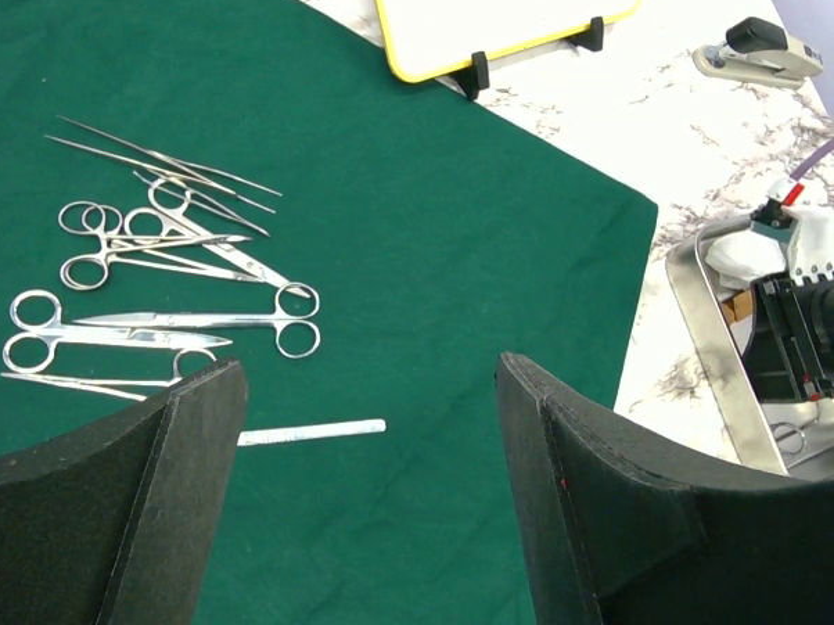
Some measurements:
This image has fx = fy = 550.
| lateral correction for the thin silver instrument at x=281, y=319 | Left. |
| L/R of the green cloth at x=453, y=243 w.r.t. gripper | Right. |
